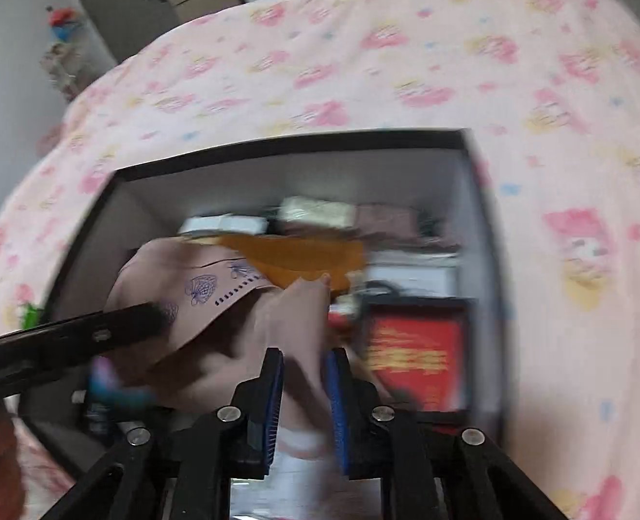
the surface at <501, 407> / the surface at <519, 315> distance: 110 millimetres
the surface at <138, 282> observed depth: 147 millimetres
the surface at <402, 63> range from camera: 408 millimetres
camera proximity the surface at <71, 262> vs the surface at <501, 407>: the surface at <501, 407>
measured distance the surface at <402, 63> to the surface at <409, 228>: 378 millimetres
estimated 3D distance, the surface at <469, 501> to the surface at <138, 282>: 177 millimetres
the surface at <469, 501> distance to camera: 45 millimetres
